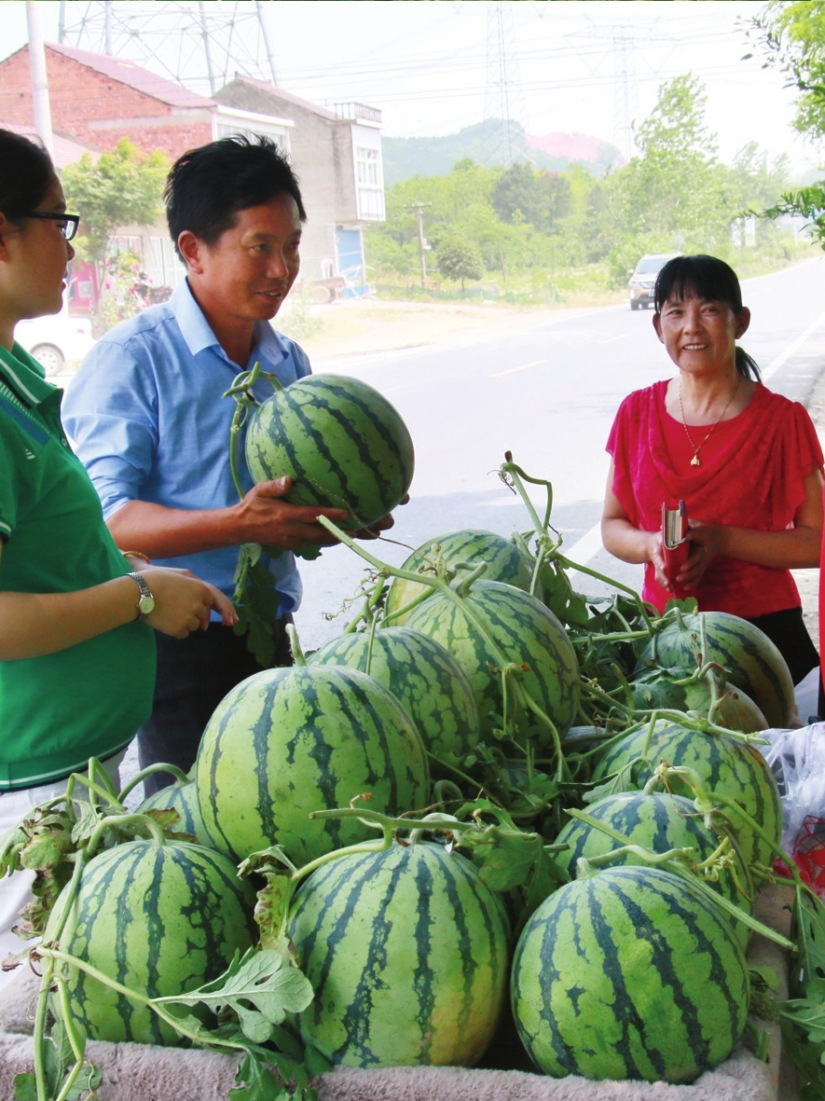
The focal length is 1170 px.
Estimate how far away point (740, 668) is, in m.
2.135
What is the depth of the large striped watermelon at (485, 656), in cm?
168.3
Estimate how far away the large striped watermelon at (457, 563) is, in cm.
199.4
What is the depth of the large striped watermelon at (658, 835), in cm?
134.9
